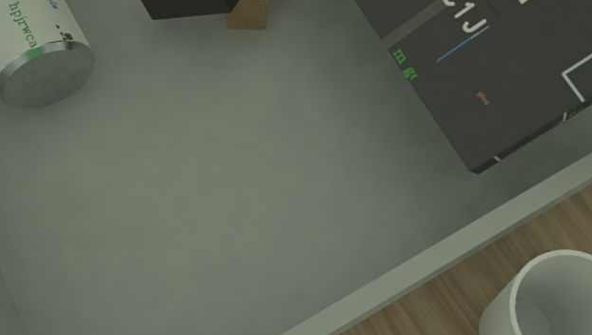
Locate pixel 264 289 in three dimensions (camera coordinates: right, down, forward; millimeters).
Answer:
(-22, 85, 474)

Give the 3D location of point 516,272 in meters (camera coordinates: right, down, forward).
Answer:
(0.157, 0.075, 0.491)

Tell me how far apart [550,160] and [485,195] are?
2.33 inches

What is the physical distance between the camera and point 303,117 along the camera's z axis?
0.52 m

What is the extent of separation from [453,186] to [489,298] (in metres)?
0.08

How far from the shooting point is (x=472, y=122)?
42.9 cm

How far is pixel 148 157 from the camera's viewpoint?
503 millimetres

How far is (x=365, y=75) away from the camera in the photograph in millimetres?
537

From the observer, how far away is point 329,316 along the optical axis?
399mm

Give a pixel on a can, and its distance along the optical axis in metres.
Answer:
(17,22), 0.453 metres

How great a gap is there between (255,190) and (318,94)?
3.65 inches

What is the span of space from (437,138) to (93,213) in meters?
0.26

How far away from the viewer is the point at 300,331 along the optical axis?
1.294ft

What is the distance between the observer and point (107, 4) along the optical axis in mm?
548

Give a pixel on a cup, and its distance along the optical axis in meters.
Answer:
(563, 320), 0.458 meters

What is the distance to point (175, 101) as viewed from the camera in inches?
20.49
